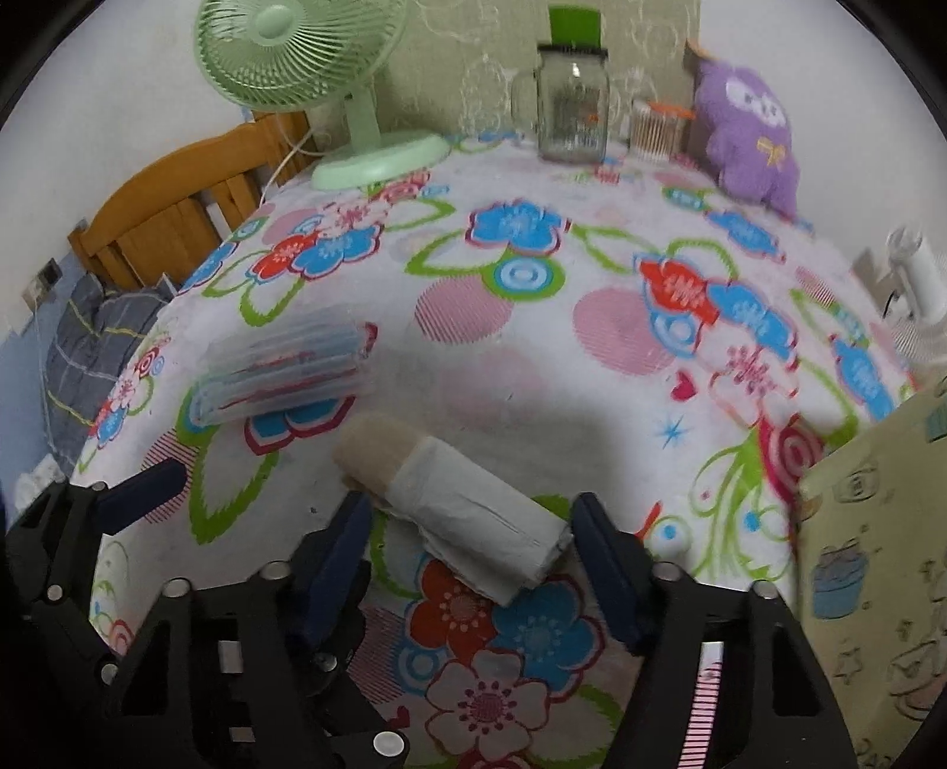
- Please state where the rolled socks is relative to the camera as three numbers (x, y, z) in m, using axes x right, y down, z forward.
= -0.005, 0.031, 0.116
